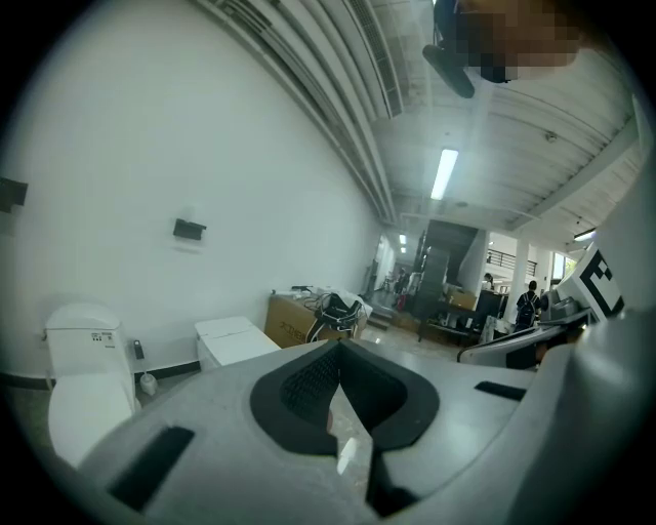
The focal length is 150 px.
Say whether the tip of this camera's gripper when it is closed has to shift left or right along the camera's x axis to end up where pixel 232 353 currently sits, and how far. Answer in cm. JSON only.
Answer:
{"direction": "left", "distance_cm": 55.8}

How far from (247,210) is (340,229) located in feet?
5.062

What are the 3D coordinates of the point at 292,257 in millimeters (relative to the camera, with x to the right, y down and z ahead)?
(-442, -54, 1610)

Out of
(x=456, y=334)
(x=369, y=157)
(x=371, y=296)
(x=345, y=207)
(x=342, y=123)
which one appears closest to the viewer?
(x=342, y=123)

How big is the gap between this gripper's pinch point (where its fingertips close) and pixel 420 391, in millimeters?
72

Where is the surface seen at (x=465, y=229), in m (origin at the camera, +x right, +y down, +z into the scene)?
(3.345, -0.861, 3.199)

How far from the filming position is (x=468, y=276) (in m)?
3.200

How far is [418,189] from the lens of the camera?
8.741 ft

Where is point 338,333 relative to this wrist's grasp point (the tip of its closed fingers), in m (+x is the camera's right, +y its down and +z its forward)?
(0.025, 0.469, 0.969)

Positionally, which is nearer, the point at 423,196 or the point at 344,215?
the point at 344,215

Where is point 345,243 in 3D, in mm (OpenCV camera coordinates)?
(202, -335, 2642)

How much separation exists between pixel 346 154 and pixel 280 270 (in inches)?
67.73

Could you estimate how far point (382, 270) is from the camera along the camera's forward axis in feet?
14.678

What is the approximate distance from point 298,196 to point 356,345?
5.248 ft

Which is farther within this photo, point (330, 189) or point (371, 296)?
point (371, 296)

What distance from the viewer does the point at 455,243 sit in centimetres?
346.8

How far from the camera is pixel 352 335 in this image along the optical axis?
1.129 m

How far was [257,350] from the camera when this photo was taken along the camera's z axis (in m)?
0.791

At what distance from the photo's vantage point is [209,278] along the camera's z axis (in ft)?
2.961

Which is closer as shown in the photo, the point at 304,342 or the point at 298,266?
the point at 304,342

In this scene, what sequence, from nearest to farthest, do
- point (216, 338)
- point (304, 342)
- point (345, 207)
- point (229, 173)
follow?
point (216, 338)
point (229, 173)
point (304, 342)
point (345, 207)

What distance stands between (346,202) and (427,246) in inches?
110.54

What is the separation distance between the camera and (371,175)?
2.177 meters

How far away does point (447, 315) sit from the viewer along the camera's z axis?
9.049ft

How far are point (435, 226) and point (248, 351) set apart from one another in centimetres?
447.8

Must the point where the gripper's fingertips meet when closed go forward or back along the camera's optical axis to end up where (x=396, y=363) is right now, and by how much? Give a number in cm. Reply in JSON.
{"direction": "back", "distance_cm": 4.1}

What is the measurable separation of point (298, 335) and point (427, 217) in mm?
3525
